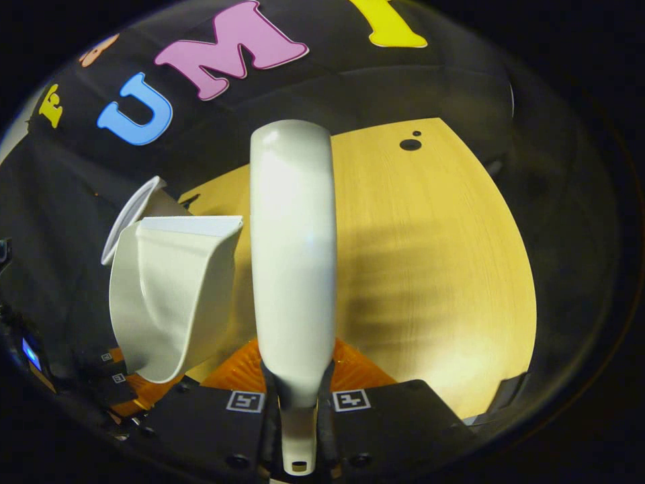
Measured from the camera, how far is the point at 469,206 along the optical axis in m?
0.34

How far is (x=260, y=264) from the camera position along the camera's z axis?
9.3cm

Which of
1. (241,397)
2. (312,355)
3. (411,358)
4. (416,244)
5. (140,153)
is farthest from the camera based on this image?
(140,153)

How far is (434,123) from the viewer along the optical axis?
1.665ft

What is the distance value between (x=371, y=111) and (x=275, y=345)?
2.215 ft

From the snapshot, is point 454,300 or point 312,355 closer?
point 312,355

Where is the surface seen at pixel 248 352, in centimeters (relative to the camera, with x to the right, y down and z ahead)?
(-4.1, 7.4, 10.6)

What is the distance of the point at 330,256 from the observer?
0.10 m

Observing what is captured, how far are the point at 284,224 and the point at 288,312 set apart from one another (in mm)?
44

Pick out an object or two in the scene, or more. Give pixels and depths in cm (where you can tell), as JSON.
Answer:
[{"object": "desktop", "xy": [433, 255], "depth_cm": 31.9}, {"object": "small broom", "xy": [292, 255], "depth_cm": 9.0}, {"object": "bin", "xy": [134, 209]}, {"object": "dustpan", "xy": [171, 296]}]

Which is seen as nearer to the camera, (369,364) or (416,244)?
(369,364)

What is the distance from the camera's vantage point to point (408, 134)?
0.51m

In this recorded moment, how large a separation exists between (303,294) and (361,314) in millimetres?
251

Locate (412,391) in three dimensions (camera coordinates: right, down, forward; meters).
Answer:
(0.041, 0.069, 0.063)

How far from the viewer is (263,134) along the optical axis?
92 millimetres

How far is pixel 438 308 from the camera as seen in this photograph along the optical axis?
10.65 inches

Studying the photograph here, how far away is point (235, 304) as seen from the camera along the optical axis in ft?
1.28
